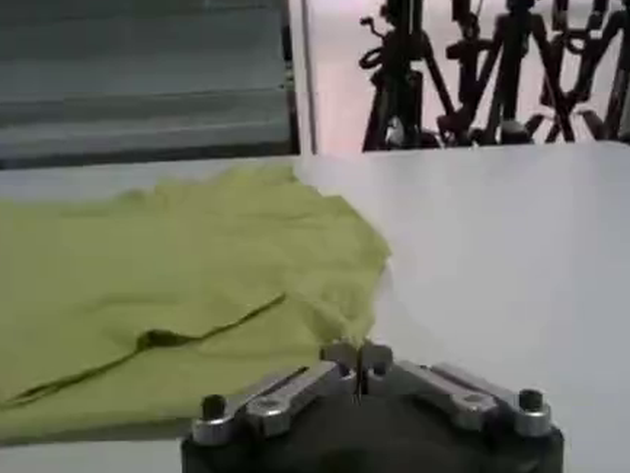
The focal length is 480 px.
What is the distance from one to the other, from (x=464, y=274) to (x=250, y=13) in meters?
1.135

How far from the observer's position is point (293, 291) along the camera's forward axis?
11.90 inches

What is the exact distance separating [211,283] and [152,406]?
10.7 cm

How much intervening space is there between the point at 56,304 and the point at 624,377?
13.13 inches

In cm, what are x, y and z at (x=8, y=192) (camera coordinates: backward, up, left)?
(-54.5, 4.7, 33.4)

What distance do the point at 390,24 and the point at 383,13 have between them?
3.0 centimetres

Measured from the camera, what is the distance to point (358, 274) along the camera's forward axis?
12.67 inches

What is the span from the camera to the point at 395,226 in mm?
397

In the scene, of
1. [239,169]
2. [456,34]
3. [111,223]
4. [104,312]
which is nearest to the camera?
[104,312]

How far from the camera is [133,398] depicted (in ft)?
0.765

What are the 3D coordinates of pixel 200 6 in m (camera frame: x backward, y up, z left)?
(-1.254, 0.581, 0.289)

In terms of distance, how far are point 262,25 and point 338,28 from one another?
0.196m

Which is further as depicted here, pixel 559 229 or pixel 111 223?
pixel 111 223

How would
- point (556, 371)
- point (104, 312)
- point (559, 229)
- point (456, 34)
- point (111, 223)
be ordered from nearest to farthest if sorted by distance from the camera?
1. point (556, 371)
2. point (104, 312)
3. point (559, 229)
4. point (111, 223)
5. point (456, 34)

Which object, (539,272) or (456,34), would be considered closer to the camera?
(539,272)

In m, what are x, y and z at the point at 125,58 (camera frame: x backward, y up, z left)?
(-1.312, 0.466, 0.497)

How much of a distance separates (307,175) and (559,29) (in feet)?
3.118

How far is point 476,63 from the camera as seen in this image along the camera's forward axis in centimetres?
106.8

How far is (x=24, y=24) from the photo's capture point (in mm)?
1289

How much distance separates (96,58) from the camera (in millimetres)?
1315

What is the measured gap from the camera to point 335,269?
32.9 cm

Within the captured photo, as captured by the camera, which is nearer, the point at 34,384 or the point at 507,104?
the point at 34,384

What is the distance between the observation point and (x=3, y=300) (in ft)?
1.087
